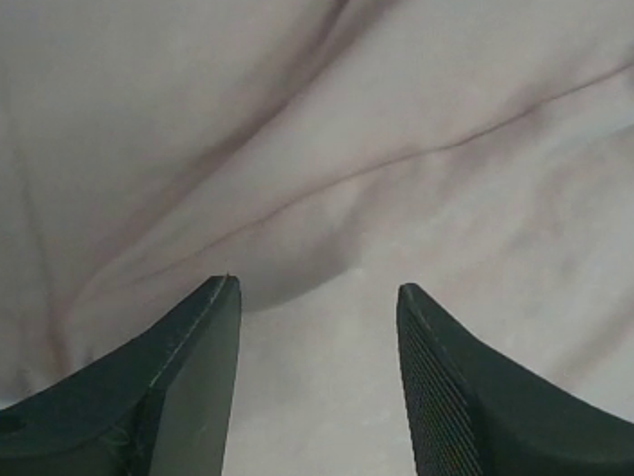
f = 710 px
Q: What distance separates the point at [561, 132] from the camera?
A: From the lens, the point at [561, 132] is about 19.5cm away.
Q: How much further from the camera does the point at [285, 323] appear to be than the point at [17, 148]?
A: How much farther the point at [285, 323] is than the point at [17, 148] from the camera: 4.3cm.
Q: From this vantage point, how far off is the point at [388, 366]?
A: In camera coordinates, the point at [388, 366] has a depth of 21.3cm.
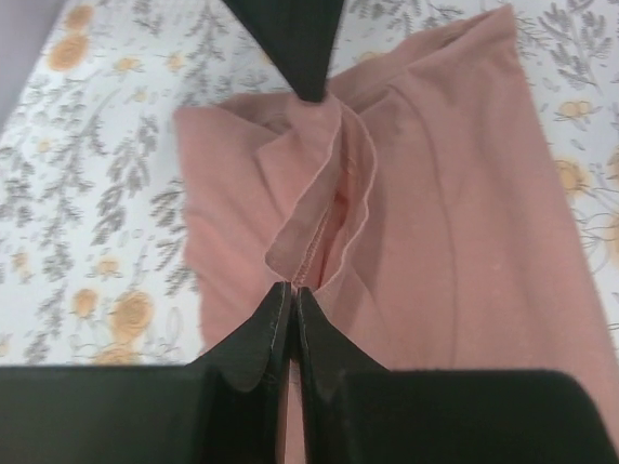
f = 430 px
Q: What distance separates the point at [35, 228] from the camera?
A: From the lens, the point at [35, 228] is about 30.6cm away.
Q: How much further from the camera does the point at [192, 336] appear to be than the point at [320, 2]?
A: How much farther the point at [192, 336] is than the point at [320, 2] from the camera: 7.2cm.
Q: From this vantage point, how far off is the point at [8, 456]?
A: In camera coordinates, the point at [8, 456] has a depth of 2.9cm.
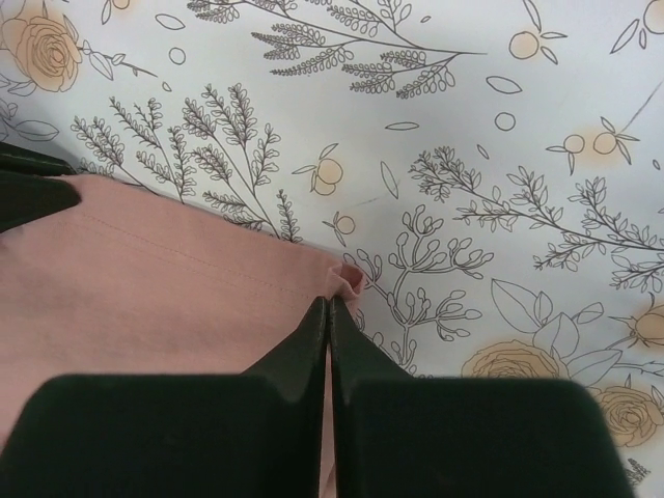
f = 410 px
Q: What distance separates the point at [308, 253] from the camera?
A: From the lens, the point at [308, 253] is about 15.6cm away.
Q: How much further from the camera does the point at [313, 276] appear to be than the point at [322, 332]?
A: How much farther the point at [313, 276] is than the point at [322, 332] from the camera: 4.8cm.
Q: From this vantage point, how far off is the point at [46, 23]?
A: In camera coordinates, the point at [46, 23] has a depth of 15.2cm.
